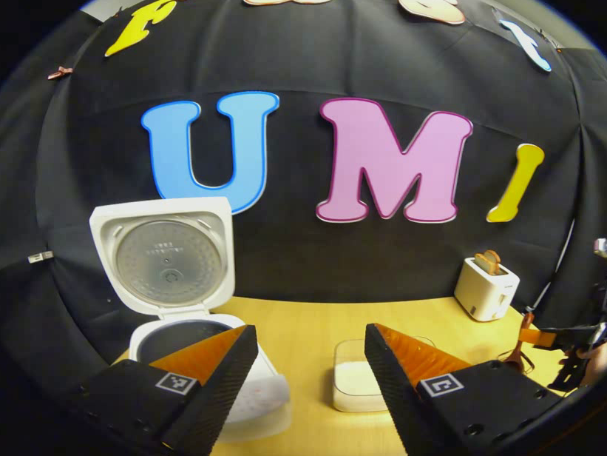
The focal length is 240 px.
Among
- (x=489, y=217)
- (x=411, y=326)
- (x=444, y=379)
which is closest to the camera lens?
(x=444, y=379)

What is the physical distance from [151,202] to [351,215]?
410 millimetres

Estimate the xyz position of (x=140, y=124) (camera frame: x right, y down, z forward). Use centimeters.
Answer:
(-40.4, -28.2, 42.6)

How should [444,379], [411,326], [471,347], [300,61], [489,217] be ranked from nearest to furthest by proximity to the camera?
[444,379]
[300,61]
[471,347]
[489,217]
[411,326]

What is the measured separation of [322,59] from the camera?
0.377 m

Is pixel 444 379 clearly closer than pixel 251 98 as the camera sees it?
Yes

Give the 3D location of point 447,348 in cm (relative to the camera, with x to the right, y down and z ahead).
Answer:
(37.8, 36.7, 46.8)

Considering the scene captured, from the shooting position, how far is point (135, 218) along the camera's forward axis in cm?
29.5

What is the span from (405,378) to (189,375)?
0.305ft

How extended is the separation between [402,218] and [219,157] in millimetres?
453

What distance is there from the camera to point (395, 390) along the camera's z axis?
0.073m

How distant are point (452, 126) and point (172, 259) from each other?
64.4 cm

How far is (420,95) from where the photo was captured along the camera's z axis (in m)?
0.395

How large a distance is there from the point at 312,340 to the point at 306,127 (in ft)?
1.895

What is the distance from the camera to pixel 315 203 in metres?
0.525

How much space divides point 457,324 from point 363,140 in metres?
0.649

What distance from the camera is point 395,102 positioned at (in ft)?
1.337

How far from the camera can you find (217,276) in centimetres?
41.5

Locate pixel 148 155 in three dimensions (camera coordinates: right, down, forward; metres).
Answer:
(-0.378, -0.197, 0.462)

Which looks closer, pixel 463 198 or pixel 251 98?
pixel 251 98

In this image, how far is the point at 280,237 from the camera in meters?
0.574

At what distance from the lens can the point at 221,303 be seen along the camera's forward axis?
1.423 feet

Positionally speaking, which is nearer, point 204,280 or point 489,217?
point 204,280
